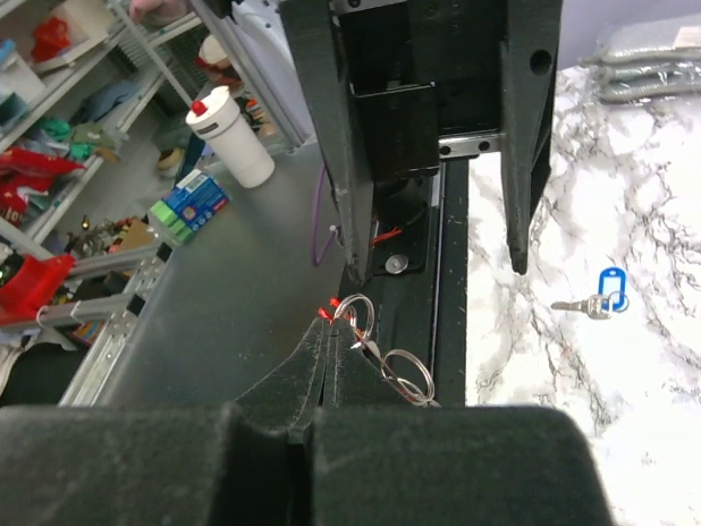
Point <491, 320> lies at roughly 0.458 m from the camera.
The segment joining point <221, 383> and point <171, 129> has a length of 2.714 m.
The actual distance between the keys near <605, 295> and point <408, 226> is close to 0.248 m.
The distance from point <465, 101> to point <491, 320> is 0.288 m.
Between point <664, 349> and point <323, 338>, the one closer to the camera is point <323, 338>.
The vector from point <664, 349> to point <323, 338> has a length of 0.372 m.
